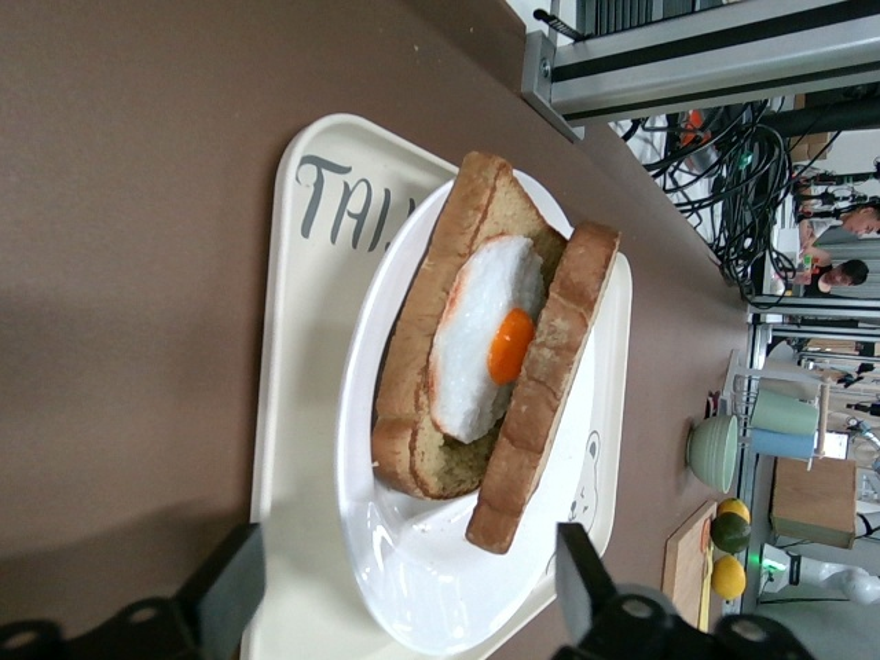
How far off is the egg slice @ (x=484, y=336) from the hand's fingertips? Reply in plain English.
About 83 mm from the egg slice @ (x=484, y=336).
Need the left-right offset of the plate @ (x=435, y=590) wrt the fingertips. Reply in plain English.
Something like 6 mm right.
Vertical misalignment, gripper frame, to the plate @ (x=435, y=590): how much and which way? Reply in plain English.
Estimate: 61 mm down.
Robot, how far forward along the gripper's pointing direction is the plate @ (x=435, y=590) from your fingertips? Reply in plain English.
Around 74 mm to go.
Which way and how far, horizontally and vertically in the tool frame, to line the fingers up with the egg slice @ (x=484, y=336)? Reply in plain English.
Go 26 mm right and 58 mm up.
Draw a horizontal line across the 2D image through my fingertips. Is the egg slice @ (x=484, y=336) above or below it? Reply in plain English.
The egg slice @ (x=484, y=336) appears above the fingertips in the 2D image.
